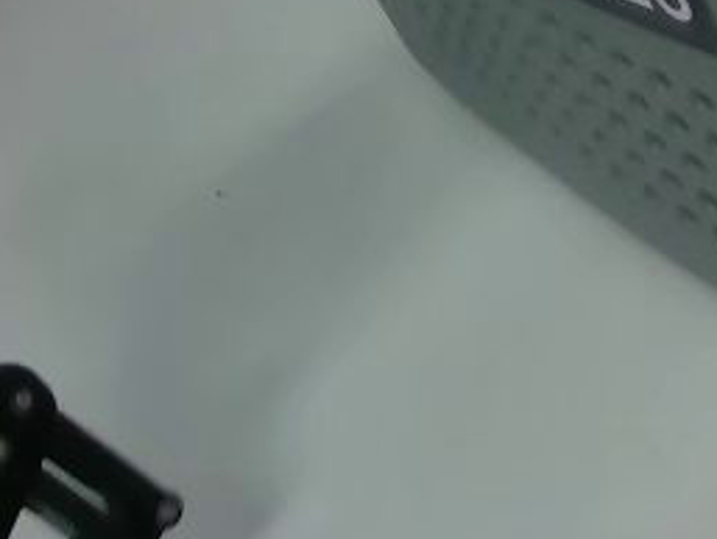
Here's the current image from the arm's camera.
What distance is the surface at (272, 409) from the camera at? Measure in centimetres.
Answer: The depth is 39.7 cm.
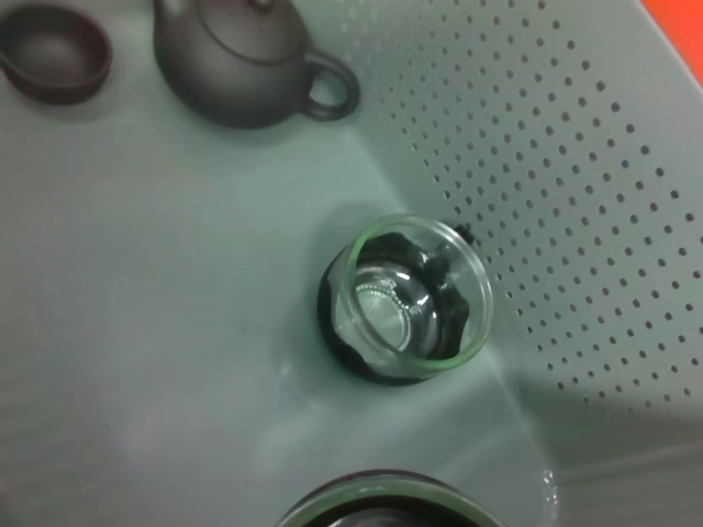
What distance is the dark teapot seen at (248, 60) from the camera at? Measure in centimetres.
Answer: The depth is 32.2 cm.
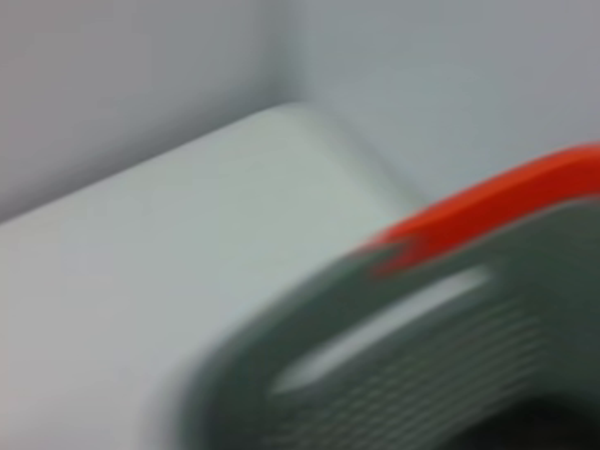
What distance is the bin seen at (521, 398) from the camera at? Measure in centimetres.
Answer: The depth is 54.5 cm.
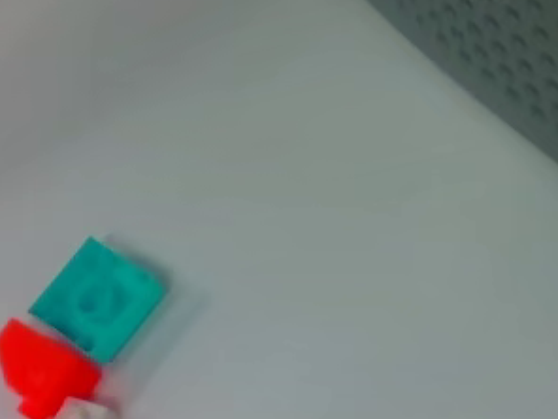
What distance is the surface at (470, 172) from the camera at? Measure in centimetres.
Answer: The depth is 35.3 cm.
